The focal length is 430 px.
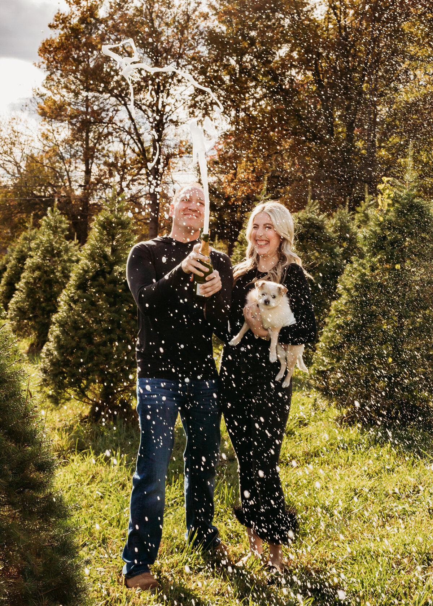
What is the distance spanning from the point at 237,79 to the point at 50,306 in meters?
13.1

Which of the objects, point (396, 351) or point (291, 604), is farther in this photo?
point (396, 351)

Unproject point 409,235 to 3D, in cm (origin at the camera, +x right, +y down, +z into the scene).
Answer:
(281, -98, 633)

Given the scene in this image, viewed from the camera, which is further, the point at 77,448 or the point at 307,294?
the point at 77,448

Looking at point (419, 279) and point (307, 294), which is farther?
point (419, 279)

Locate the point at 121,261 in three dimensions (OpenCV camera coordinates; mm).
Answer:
(-1347, -583, 6133)

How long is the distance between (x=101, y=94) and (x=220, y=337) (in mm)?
20553

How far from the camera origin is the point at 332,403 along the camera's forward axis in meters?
6.38

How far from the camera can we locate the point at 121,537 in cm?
347

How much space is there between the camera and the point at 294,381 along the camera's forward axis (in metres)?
8.20

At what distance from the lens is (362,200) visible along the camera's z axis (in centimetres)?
1733

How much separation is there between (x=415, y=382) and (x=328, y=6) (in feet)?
62.9

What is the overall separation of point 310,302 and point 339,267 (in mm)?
6722

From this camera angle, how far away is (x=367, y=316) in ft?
20.3

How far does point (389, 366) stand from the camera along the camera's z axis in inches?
233

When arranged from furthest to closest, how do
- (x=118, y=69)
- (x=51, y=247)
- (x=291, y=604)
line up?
(x=118, y=69)
(x=51, y=247)
(x=291, y=604)

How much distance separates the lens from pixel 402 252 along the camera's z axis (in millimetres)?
6301

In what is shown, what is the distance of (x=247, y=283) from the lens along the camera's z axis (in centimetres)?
318

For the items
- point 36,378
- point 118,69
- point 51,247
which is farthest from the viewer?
point 118,69

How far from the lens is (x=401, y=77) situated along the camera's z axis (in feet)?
59.3

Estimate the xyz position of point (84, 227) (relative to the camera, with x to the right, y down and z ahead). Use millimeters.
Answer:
(-7446, -4300, 24609)

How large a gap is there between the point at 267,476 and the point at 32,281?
31.6 feet

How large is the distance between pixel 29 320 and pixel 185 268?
9.43 m
